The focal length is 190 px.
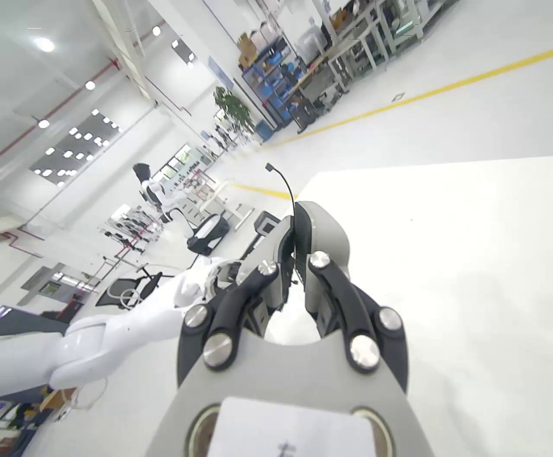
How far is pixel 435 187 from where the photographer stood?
1.497 ft

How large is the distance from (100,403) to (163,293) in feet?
11.466

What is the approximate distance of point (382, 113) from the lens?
2.352 m

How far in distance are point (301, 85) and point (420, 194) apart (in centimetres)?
410.5

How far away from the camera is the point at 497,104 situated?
1366mm

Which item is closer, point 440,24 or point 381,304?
point 381,304

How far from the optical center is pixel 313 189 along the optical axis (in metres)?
0.834

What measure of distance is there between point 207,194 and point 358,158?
2214 millimetres

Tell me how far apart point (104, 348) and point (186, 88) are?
297.17 inches

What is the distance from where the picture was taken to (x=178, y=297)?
0.355 m

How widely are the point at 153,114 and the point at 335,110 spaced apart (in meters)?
5.570

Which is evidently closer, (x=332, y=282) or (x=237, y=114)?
(x=332, y=282)

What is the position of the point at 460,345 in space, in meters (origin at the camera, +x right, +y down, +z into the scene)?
(0.236, 0.186, 0.271)

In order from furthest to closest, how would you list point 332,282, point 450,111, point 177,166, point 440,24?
point 177,166 > point 440,24 > point 450,111 > point 332,282

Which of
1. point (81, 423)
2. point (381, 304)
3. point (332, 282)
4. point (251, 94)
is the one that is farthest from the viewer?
point (251, 94)

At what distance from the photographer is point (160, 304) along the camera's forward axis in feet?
1.192

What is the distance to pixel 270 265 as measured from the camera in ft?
0.288

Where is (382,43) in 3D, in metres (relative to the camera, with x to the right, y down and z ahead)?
(1.421, -2.723, 3.081)

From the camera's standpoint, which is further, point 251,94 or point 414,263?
point 251,94

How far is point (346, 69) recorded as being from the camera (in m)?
3.633

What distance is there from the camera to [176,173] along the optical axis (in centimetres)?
597.2

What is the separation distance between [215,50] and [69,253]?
6.223m

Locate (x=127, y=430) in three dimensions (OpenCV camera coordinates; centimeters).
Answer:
(-145.7, 190.3, 167.1)
